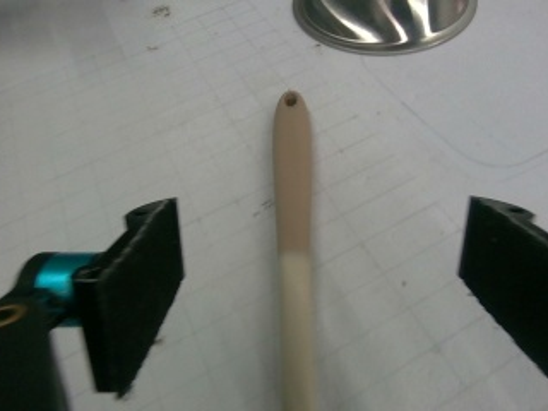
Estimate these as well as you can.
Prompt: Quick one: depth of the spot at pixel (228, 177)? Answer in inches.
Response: 8.9

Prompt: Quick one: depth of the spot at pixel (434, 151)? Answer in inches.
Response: 8.6

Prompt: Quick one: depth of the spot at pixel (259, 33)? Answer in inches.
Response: 11.9

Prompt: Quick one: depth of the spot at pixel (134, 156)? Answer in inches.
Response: 9.6

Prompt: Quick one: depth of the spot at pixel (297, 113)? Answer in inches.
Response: 8.9

